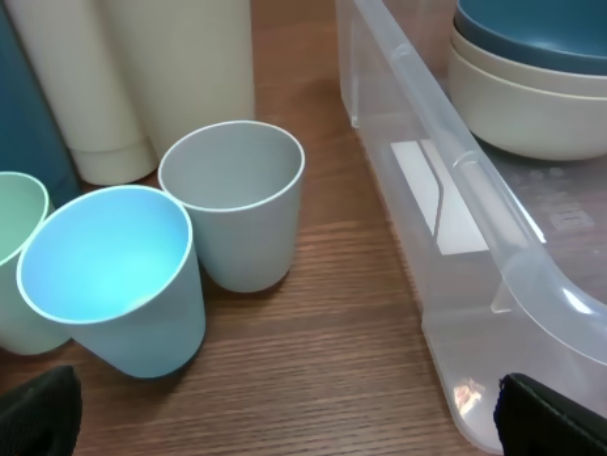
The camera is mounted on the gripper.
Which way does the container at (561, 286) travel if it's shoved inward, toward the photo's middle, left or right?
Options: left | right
left

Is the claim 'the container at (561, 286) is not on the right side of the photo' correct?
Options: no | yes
no

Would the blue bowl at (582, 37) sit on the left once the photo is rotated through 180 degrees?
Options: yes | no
yes

